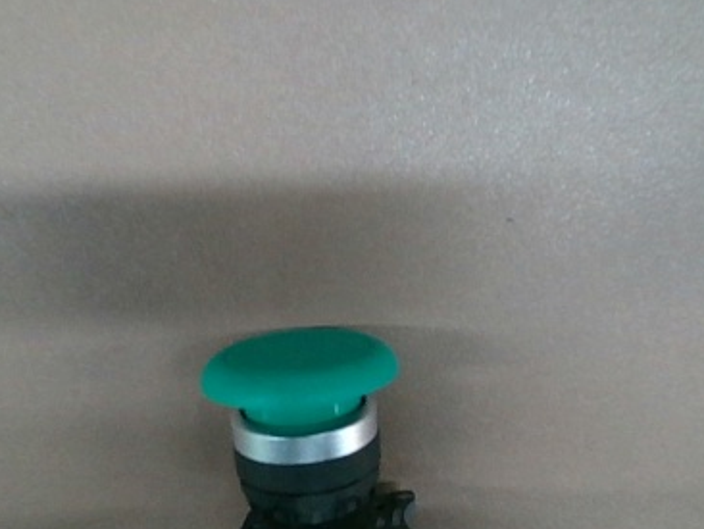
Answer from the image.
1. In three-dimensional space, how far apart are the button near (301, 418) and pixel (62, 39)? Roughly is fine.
9 centimetres.
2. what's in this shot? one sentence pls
A green mushroom-head push button with a silver collar and black body, in front of a plain grey-beige surface.
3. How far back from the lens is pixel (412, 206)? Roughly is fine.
15 centimetres.
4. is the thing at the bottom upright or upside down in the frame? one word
Upright
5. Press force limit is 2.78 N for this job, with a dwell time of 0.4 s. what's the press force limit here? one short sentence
The press force limit is 2.78 N.
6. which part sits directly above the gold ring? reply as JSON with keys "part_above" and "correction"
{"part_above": "green cap", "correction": "the ring is silver, not gold"}
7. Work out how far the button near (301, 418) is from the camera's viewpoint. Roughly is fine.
14 centimetres.
